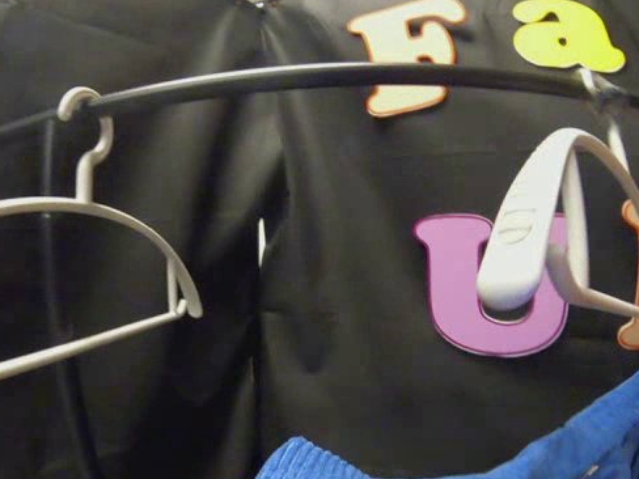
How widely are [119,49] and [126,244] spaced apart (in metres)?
0.401

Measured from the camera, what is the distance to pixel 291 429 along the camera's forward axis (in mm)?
889

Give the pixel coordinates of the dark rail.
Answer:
(355, 79)

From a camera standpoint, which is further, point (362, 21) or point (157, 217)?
point (362, 21)

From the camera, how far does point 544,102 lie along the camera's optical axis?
707mm

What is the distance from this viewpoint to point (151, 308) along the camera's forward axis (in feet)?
2.075

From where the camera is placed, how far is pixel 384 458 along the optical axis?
2.546ft

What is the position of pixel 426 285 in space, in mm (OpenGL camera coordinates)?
(209, -98, -792)

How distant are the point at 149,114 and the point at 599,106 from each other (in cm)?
67.3

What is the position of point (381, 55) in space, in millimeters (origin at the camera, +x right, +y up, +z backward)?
(153, 492, -891)

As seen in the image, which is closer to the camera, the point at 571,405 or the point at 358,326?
the point at 571,405

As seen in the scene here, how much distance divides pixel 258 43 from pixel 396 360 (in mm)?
1009

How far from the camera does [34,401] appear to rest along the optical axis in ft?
1.378

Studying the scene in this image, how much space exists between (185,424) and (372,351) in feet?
1.351

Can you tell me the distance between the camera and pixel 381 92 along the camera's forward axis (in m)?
0.887

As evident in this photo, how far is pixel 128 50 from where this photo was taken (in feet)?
2.072

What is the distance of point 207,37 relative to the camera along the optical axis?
0.869 m
